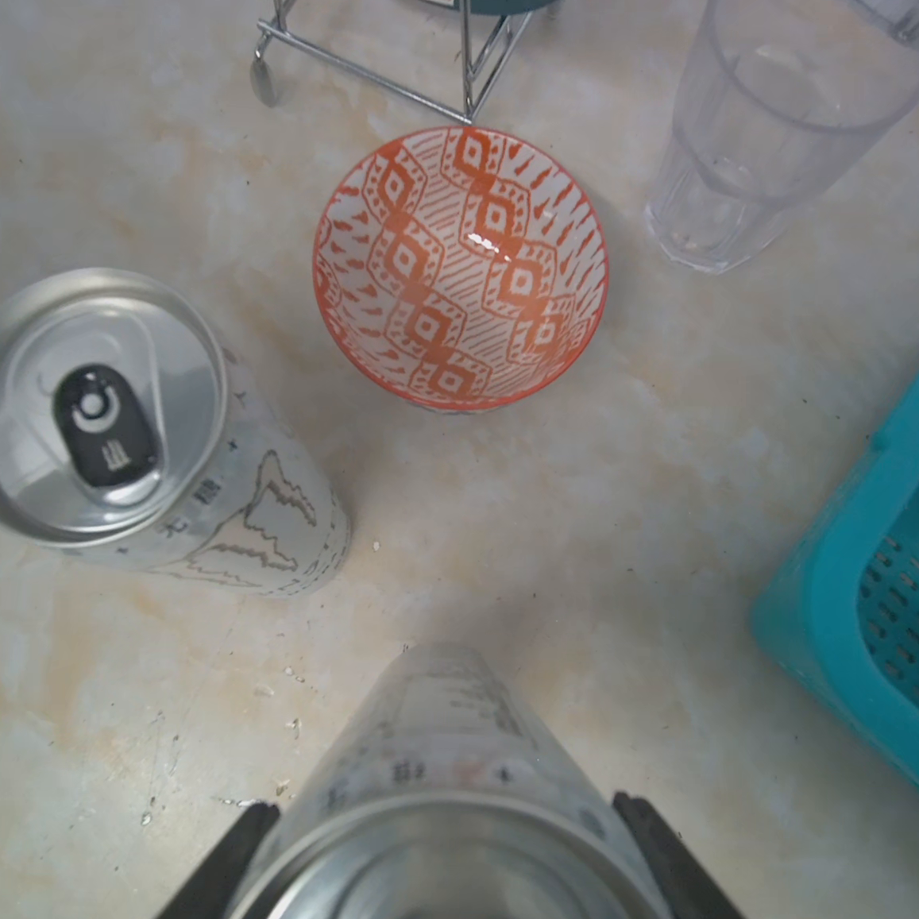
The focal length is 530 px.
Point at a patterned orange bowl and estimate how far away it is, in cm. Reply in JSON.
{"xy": [461, 249], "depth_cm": 24.7}
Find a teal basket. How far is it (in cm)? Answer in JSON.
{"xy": [906, 603], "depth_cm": 24.1}
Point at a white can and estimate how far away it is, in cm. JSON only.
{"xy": [122, 450], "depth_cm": 10.2}
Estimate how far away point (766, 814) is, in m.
0.23
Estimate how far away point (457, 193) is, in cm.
23.2
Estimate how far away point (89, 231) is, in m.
0.27
